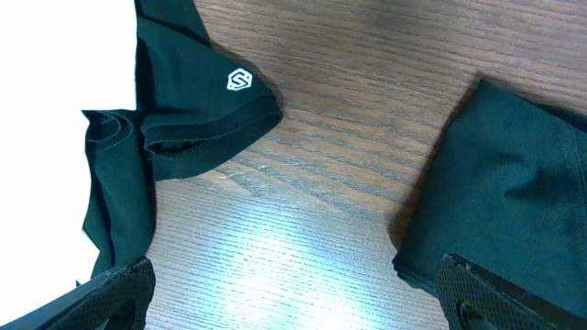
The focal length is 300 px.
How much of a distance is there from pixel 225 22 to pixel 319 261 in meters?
0.196

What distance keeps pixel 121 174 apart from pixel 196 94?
0.267ft

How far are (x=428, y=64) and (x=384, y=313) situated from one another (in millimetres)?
191

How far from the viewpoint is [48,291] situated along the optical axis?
0.233 m

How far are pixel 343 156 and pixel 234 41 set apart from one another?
0.119 meters

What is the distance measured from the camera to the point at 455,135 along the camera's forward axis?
0.212m

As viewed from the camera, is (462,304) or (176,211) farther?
(176,211)

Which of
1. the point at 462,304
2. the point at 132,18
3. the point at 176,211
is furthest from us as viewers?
the point at 176,211

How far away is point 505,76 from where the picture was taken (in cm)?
21.2

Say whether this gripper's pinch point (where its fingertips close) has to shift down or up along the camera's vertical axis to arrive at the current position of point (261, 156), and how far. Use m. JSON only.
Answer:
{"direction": "up", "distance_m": 0.041}

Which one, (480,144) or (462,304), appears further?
(480,144)

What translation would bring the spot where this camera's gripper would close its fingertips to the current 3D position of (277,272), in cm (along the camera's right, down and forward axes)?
(-1.4, 5.0, 13.8)

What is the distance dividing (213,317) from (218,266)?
0.142ft

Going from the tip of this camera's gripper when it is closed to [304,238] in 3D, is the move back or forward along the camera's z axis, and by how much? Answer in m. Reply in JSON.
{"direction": "forward", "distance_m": 0.135}

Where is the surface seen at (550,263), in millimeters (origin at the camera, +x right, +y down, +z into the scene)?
(179, 69, 208)

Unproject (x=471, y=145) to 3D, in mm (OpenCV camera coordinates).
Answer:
(124, -14, 208)

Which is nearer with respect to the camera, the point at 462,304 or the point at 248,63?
the point at 462,304

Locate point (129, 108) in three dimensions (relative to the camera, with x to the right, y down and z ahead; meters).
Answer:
(-0.111, -0.038, 0.198)

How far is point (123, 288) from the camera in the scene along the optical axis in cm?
7.8

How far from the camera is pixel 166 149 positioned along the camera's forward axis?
8.73 inches

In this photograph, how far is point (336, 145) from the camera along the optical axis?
0.224m

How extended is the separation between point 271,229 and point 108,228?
0.419 ft

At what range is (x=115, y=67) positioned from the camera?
0.199m

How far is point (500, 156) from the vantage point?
205 millimetres

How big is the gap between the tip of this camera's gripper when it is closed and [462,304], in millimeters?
49

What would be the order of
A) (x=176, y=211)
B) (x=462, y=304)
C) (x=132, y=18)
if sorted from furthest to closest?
(x=176, y=211), (x=132, y=18), (x=462, y=304)

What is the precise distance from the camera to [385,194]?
22.4 centimetres
